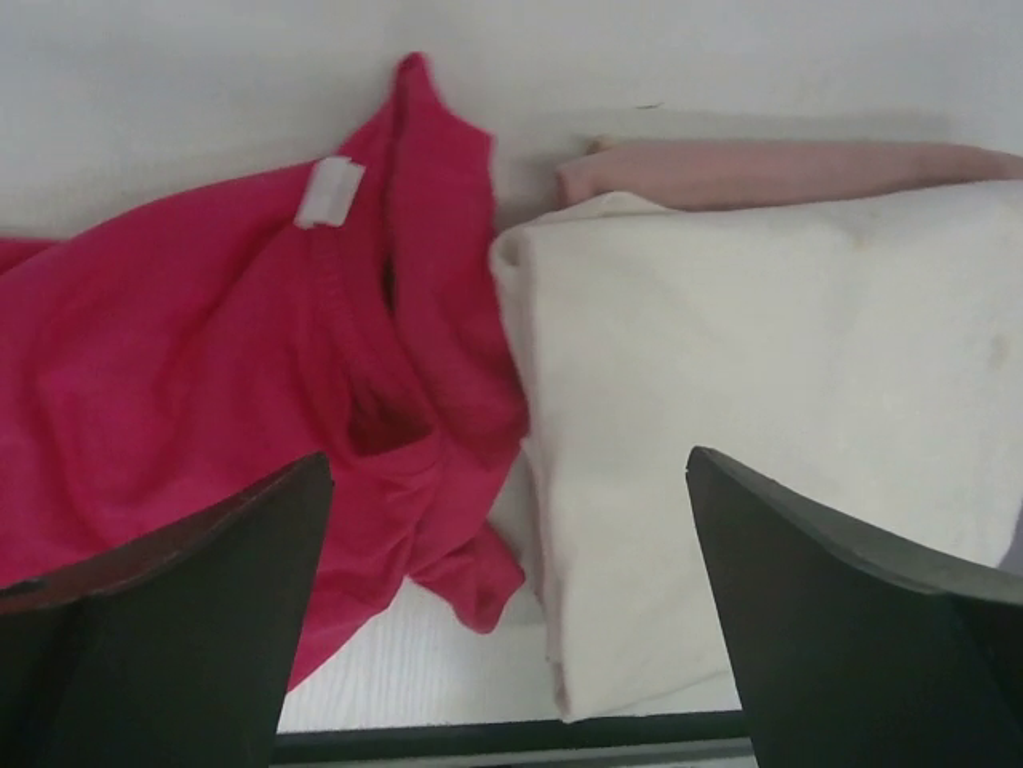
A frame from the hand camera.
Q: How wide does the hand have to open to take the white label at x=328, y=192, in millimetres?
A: 19 mm
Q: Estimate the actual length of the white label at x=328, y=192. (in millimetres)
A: 31 mm
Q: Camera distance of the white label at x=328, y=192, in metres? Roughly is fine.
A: 0.26 m
